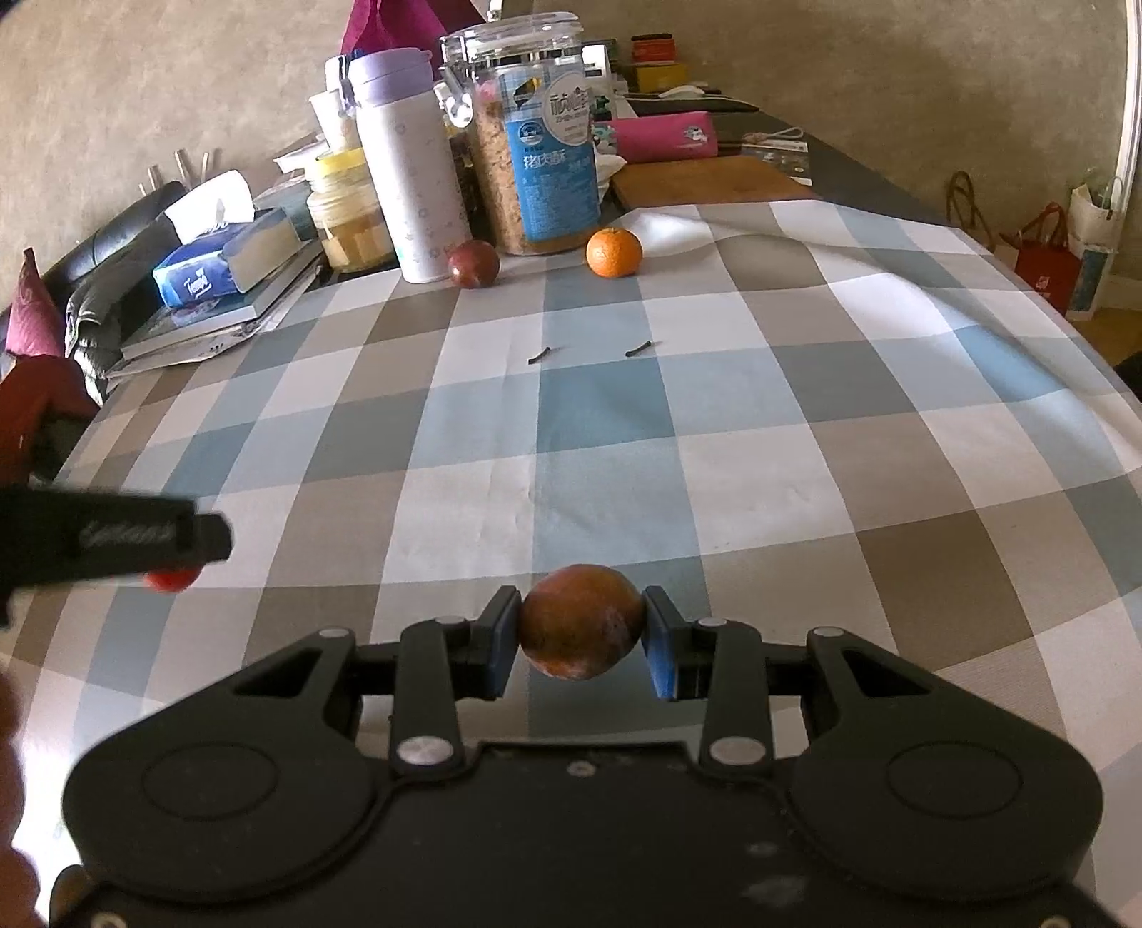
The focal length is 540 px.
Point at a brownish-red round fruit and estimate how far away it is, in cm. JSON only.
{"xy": [580, 619], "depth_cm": 12.1}
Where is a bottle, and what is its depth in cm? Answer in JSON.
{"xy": [398, 111], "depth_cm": 30.0}
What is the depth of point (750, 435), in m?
0.24
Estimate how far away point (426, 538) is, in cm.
22.2
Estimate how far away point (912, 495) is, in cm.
20.1
